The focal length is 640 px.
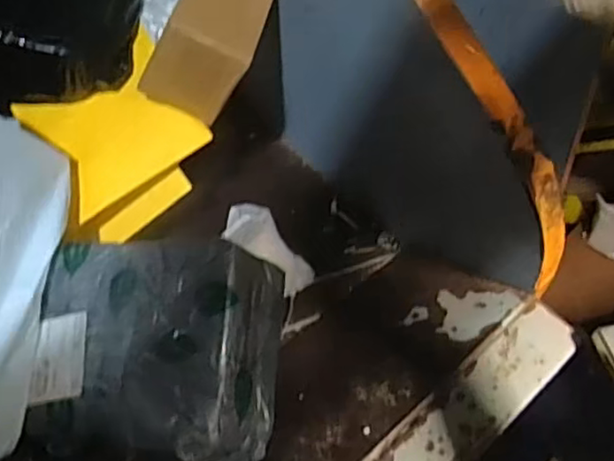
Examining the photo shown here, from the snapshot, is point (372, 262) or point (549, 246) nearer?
point (549, 246)

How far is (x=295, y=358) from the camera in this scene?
2.252 ft

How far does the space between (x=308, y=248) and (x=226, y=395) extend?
0.933ft

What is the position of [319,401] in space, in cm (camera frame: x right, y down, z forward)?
(1.5, 16.8, 62.7)

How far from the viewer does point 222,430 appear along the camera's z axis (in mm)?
528

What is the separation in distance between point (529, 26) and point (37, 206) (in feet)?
3.70

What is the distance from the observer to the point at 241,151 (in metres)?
0.86

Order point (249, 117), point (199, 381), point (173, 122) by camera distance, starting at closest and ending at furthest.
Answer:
point (199, 381)
point (173, 122)
point (249, 117)

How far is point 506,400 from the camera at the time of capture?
579mm

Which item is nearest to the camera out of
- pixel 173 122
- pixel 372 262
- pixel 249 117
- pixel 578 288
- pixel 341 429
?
pixel 341 429

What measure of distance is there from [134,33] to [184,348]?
0.36 meters

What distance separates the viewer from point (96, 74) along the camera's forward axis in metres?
0.67

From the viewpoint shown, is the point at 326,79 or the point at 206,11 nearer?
the point at 206,11

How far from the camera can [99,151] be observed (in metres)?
0.69

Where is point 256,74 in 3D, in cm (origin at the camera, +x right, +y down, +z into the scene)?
(-6.6, -21.2, 87.4)

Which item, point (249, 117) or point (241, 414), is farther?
point (249, 117)

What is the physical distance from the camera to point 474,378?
1.948 feet

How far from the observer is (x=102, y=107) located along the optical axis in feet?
2.27

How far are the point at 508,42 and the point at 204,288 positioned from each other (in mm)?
1120

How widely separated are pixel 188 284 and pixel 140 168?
176 millimetres

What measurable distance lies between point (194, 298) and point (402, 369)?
0.22 metres

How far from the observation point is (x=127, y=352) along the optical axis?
22.08 inches

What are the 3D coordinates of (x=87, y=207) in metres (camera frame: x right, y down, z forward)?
(-0.227, -0.024, 0.684)
